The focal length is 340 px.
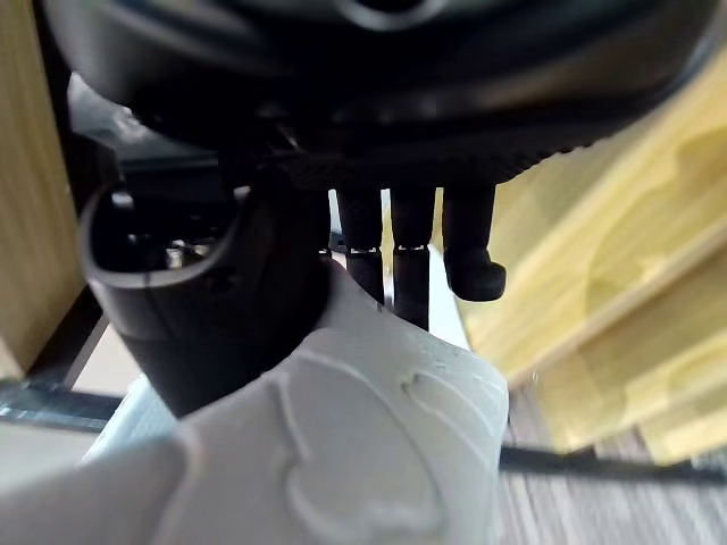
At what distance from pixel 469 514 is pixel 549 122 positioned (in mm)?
67

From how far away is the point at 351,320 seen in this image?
77 millimetres

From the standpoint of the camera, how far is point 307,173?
65mm

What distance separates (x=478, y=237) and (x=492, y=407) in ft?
0.20

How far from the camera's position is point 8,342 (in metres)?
0.24

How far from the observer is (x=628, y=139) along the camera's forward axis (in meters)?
0.22

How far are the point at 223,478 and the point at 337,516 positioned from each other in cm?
1.7

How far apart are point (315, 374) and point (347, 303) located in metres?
0.02

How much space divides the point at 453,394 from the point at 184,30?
77 millimetres

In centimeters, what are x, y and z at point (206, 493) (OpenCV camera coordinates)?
(-2.2, 2.9, 4.5)

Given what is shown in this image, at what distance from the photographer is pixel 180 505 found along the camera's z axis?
1.75 inches

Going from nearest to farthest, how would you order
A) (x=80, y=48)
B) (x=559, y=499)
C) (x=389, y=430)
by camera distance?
(x=80, y=48) → (x=389, y=430) → (x=559, y=499)

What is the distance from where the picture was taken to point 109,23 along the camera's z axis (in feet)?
0.12

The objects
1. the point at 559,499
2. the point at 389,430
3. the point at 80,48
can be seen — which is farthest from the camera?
the point at 559,499

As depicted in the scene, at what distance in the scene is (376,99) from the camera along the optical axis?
0.05m

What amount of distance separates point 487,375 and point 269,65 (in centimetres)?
8.5

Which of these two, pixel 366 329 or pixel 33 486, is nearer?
pixel 33 486

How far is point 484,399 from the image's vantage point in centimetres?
8.3

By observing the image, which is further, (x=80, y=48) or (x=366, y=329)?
(x=366, y=329)

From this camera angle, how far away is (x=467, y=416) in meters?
0.07

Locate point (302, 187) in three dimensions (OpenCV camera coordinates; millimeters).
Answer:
(-14, -19, 73)

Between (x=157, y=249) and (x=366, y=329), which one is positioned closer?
(x=157, y=249)

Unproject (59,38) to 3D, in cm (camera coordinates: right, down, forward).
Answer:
(-3.7, -2.9, 4.0)
